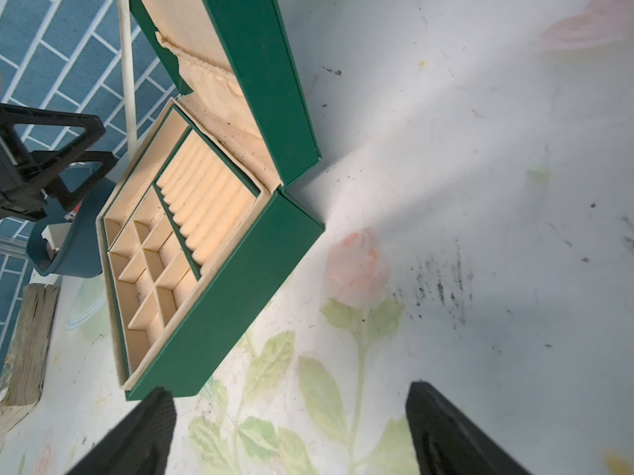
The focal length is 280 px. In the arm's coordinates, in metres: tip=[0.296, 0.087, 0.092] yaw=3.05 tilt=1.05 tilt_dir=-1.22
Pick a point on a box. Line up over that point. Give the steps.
Box: at (204, 233)
Where the gripper would land: (375, 390)
Gap right in the picture ≈ -0.106 m
Gap up in the picture ≈ 0.101 m
Picture right, in the arm's axes = (cos(yaw), sin(yaw)) = (cos(3.05), sin(3.05)) = (-0.996, 0.091)
Picture up, in the arm's axes = (-sin(yaw), cos(yaw)) = (-0.091, -0.996)
Move = gap right · picture right + gap up · picture up = -0.106 · (-0.996, 0.091) + 0.101 · (-0.091, -0.996) = (0.096, -0.110) m
Target = tip + move = (0.296, 0.087) + (0.096, -0.110) = (0.392, -0.023) m
Distance to move = √(0.096² + (-0.110)²) = 0.146 m
Lined up to begin with (within 0.02 m)? 0.146 ≥ 0.02, so no
